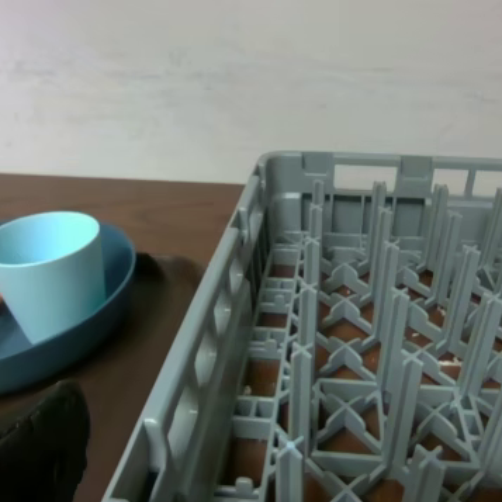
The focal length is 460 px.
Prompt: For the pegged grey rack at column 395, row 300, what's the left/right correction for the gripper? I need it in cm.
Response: 5.4 cm to the right or so.

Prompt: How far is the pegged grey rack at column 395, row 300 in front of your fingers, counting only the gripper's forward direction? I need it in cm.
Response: 15.7 cm from the fingertips.

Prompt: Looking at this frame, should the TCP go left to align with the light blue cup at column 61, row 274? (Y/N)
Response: Y

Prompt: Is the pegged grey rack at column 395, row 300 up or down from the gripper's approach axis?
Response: Move the gripper down.

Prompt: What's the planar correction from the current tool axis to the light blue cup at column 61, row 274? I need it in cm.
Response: You'd move 15.4 cm to the left and 6.4 cm down.

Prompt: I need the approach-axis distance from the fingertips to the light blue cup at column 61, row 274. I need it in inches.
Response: 7.3 in ahead.

